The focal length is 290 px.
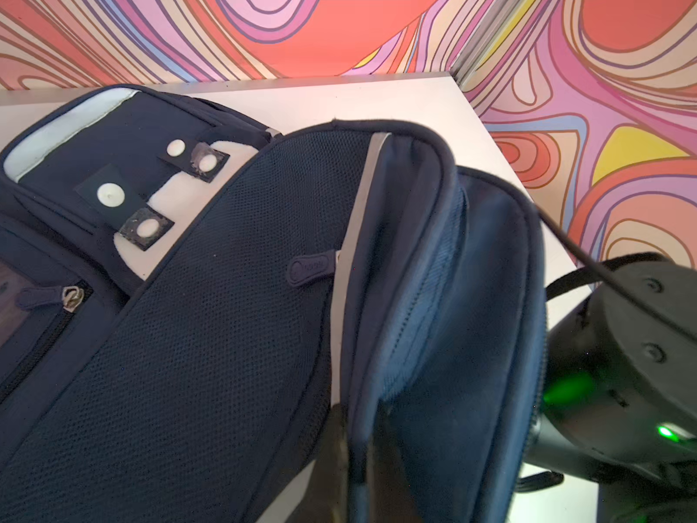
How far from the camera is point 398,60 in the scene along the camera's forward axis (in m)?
0.571

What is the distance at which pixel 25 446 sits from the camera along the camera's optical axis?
151 millimetres

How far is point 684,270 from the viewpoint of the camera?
118mm

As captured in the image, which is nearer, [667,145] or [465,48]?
[667,145]

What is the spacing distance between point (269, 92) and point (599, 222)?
1.995 feet

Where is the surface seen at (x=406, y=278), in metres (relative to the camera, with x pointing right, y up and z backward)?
(0.019, -0.005, -0.097)

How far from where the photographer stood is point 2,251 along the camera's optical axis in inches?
8.53

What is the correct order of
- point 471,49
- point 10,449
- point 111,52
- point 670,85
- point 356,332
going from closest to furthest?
point 356,332
point 10,449
point 111,52
point 670,85
point 471,49

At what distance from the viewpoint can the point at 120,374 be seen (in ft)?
0.543

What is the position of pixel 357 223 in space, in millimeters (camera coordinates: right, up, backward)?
(4, 16, -129)

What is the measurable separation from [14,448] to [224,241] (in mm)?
150

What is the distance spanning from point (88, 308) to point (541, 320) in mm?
289

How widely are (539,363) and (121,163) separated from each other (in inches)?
13.87

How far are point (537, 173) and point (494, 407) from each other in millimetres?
655

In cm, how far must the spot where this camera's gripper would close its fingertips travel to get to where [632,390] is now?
10.6

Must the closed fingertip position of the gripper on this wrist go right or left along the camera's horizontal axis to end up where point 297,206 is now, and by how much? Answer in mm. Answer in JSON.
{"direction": "left", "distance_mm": 28}

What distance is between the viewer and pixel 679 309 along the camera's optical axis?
110mm

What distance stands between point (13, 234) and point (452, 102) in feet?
2.189

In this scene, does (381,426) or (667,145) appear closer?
(381,426)

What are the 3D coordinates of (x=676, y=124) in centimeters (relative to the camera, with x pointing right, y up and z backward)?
(47.0, 18.4, -42.8)

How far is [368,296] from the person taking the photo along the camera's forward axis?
11.1cm

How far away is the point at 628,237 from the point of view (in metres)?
0.509

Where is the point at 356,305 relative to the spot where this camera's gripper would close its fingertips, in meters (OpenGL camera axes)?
(0.005, 0.034, -0.017)

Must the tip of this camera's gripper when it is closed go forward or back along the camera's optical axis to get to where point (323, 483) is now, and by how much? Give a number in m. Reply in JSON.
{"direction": "back", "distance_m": 0.031}

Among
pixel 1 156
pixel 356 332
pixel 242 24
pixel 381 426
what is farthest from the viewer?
pixel 242 24

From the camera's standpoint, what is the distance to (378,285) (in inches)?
4.28

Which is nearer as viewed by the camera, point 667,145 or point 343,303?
point 343,303
